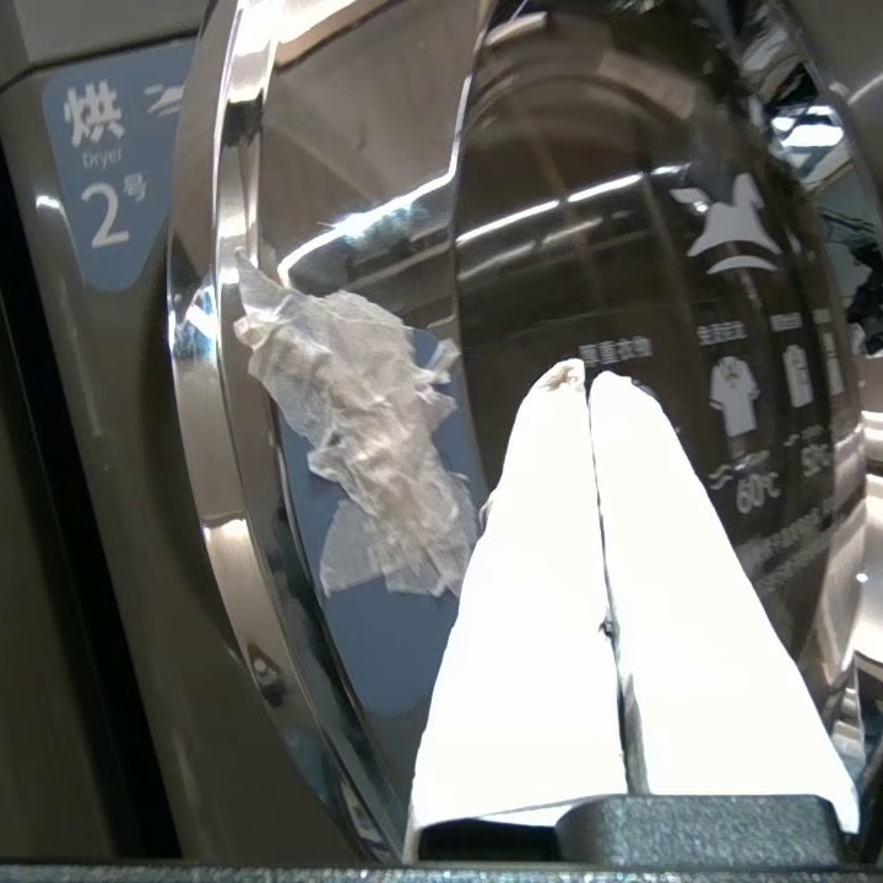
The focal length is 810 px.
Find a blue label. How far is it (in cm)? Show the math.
Location: (112, 99)
Edge pixels: (86, 280), (120, 55)
Apparent size = √((120 − 86)² + (280 − 55)²) = 228 px
Physical size ≈ 15.4 cm
Depth = focal length × physical size / apparent size = 810 × 15.4 / 228 = 54.7 cm
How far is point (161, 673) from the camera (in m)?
0.563
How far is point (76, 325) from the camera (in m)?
0.561
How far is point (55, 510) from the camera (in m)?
0.577
